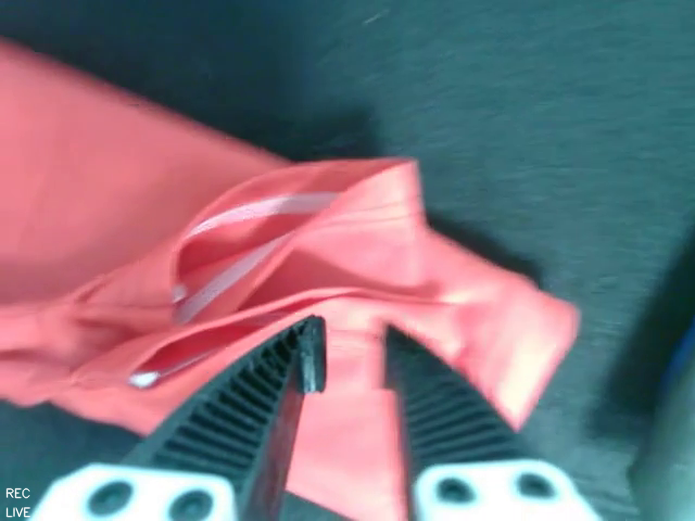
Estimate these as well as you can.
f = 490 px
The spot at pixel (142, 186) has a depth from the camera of 186 mm.
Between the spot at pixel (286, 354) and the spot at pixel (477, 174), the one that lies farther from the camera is the spot at pixel (477, 174).
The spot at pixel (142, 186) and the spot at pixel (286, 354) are 107 mm apart.
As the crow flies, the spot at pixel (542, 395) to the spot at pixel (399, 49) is 147 mm.
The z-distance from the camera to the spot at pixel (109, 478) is 75 mm.
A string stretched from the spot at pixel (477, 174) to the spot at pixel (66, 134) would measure 155 mm.
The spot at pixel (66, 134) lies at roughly 184 mm from the camera.
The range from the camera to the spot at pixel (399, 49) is 185 mm.
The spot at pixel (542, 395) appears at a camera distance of 200 mm.
